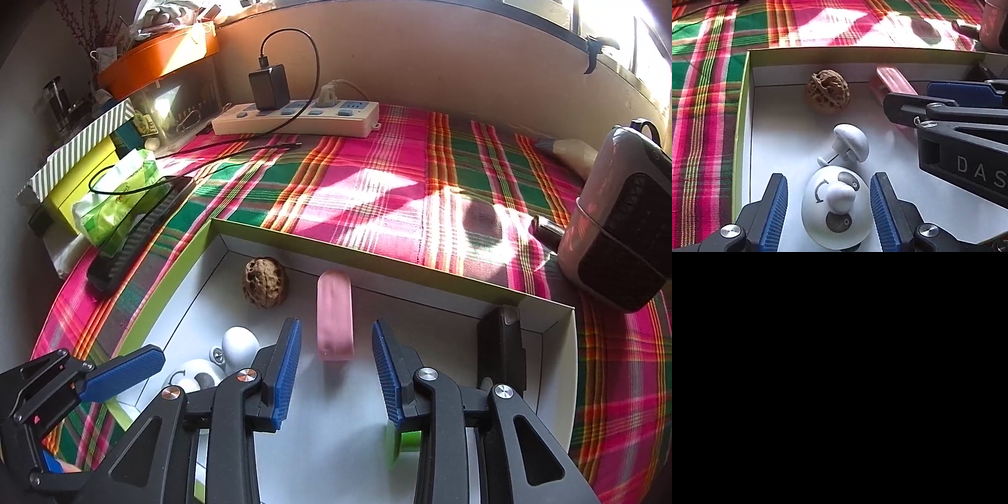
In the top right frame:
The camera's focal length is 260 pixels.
**Question:** width of the walnut seen at <827, 93>?
**Answer:** ~2.7 cm

**Question:** Kindly provide the distance between the walnut seen at <827, 93> and the pink bar seen at <891, 79>.
**Answer:** ~4.6 cm

